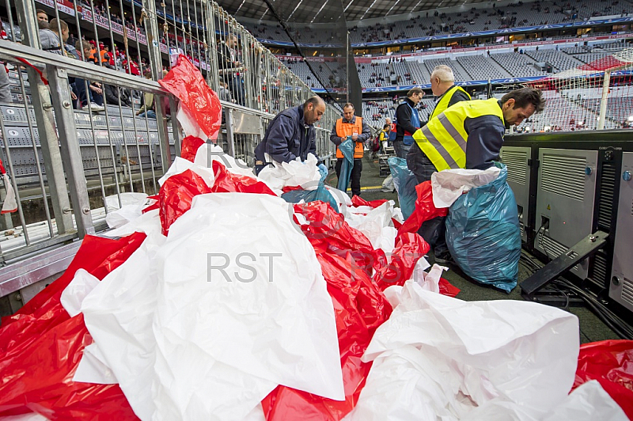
The physical width of the teal garbage bag at x=486, y=233 comes out to 50 centimeters.
From the camera's viewpoint, the farther of the red tarpaulin bundle at x=195, y=96 and the man wearing yellow safety vest at x=424, y=162 is the man wearing yellow safety vest.
The segment joining the teal garbage bag at x=486, y=233 and the red tarpaulin bundle at x=195, y=96 has a length of 229 centimeters.
